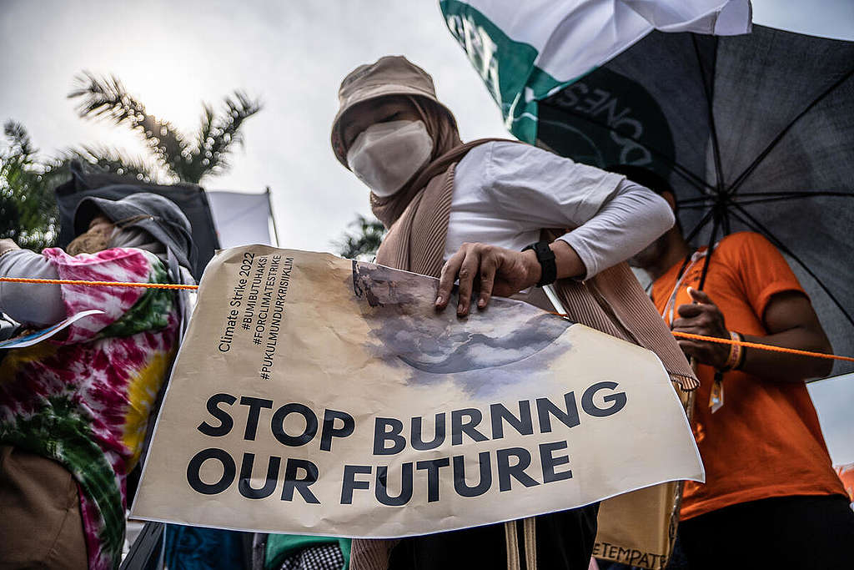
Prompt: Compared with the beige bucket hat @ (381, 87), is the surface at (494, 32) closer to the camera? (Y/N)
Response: N

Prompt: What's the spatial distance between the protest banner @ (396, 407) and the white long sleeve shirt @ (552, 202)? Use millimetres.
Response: 434 millimetres

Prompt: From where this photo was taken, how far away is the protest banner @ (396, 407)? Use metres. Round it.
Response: 1.01 metres

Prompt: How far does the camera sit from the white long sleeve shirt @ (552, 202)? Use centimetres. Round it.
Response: 124 centimetres

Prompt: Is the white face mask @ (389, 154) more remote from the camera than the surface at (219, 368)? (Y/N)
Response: Y

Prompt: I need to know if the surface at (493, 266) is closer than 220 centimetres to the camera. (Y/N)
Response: Y

